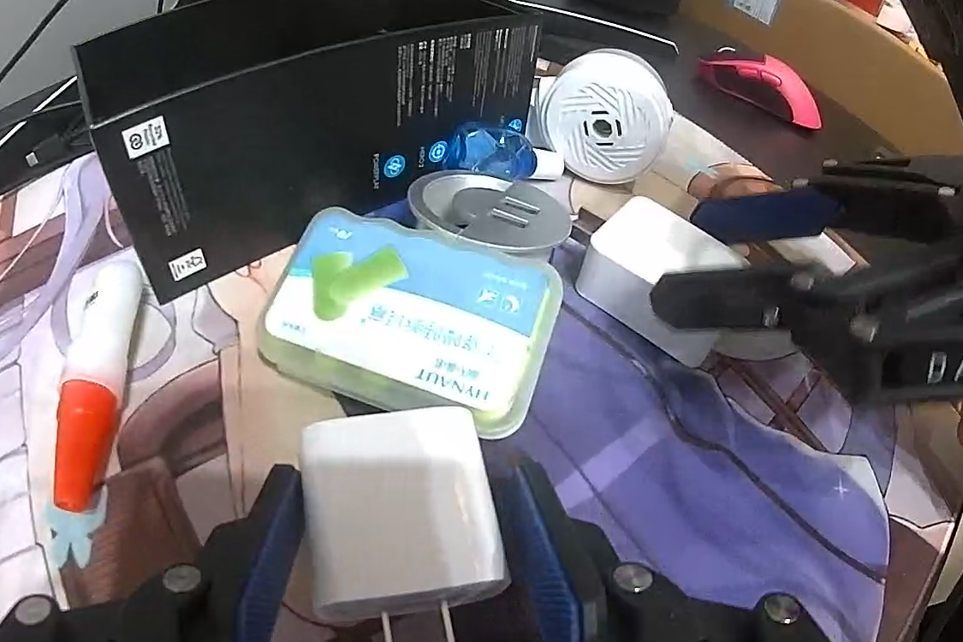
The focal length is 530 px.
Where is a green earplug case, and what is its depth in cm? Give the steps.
Position in the image: (407, 320)
Opposite edges: (282, 280), (544, 357)
Span in pixels = √((544 − 282)² + (357 − 280)²) = 273 px
Physical span ≈ 7.8 cm
Distance = focal length × physical span ÷ span in pixels = 530 × 7.8 ÷ 273 = 15.1 cm
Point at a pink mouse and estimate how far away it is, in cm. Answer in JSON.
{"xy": [763, 85], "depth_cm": 31.1}
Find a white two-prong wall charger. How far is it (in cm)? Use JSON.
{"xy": [401, 513], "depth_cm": 10.4}
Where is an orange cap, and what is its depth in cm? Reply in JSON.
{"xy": [85, 442], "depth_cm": 12.5}
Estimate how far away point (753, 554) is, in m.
0.120
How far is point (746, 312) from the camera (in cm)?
12.5
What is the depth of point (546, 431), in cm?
14.7
